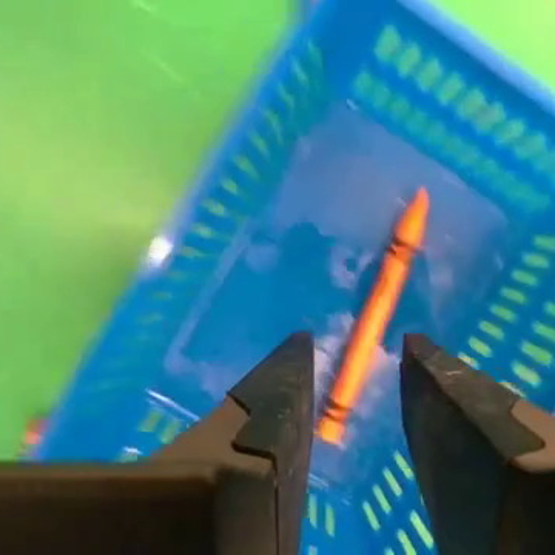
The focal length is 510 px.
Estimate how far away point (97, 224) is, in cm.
17.2
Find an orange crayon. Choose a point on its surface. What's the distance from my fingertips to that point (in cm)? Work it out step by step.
Where the fingertips would meet: pixel (368, 357), depth ~ 10.9 cm
Orange crayon: pixel (378, 301), depth ~ 17.4 cm
Forward = object depth - fingertip depth = 17.4 - 10.9 = 6.5 cm
Right of the fingertips ~ 1.0 cm
Down from the fingertips ~ -0.8 cm
Distance = sqrt(forward**2 + right**2 + down**2) = sqrt(6.5**2 + 1.0**2 + (-0.8)**2) = 6.6 cm
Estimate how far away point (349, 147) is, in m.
0.17
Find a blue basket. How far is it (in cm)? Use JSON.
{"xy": [506, 201], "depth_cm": 17.7}
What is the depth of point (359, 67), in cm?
15.1
